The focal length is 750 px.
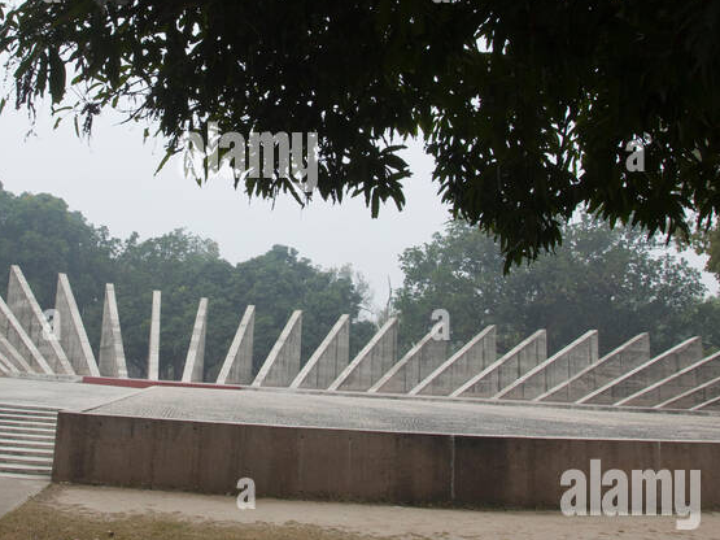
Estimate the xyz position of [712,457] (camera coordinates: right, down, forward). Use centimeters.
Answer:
(570, 304, 1383)

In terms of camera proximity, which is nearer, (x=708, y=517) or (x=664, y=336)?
(x=708, y=517)

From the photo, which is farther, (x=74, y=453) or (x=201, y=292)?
(x=201, y=292)

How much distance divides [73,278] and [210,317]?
1345 centimetres

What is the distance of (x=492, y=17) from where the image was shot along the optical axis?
4595mm

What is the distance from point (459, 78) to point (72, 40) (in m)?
3.11

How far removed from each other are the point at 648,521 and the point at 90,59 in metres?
10.5

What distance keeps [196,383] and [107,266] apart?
40116mm

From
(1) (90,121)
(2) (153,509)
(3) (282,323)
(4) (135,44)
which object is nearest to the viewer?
(4) (135,44)

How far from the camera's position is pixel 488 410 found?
2738 centimetres

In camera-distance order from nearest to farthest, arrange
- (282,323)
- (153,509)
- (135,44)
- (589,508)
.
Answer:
(135,44), (153,509), (589,508), (282,323)

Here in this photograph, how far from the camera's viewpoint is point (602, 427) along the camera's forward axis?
21.4 metres

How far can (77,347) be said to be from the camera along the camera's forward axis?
34.0 metres

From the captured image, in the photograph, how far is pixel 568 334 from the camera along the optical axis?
68.1 m

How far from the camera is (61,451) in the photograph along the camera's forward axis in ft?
38.3

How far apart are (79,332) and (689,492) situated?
27.7 m

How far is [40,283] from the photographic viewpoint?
216 ft

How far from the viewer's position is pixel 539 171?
7.37m

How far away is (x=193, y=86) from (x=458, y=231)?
6722 cm

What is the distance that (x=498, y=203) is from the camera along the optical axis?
7.73 meters

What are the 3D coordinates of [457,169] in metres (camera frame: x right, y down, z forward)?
(0.93, -1.05, 7.86)

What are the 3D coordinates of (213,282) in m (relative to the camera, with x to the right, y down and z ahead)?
(-14.55, 1.07, 72.13)

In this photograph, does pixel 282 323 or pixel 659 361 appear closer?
pixel 659 361
